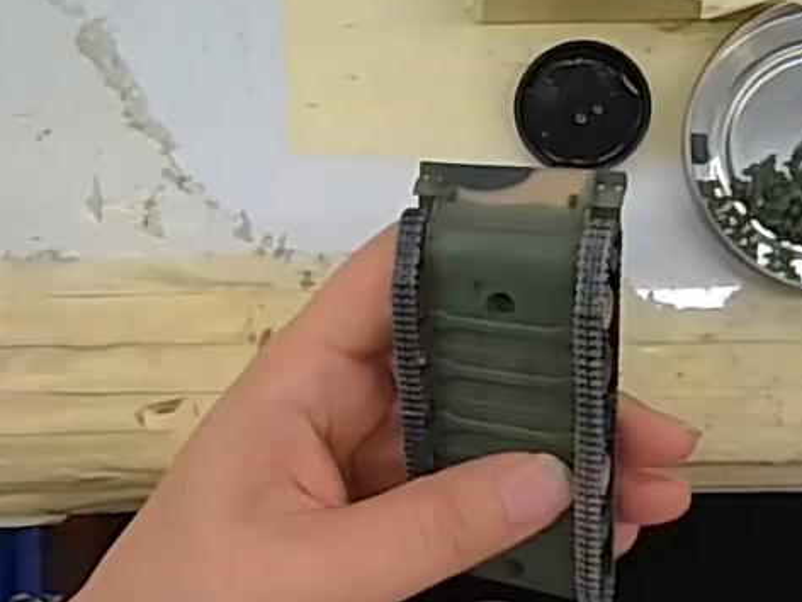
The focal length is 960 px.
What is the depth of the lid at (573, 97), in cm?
26.4
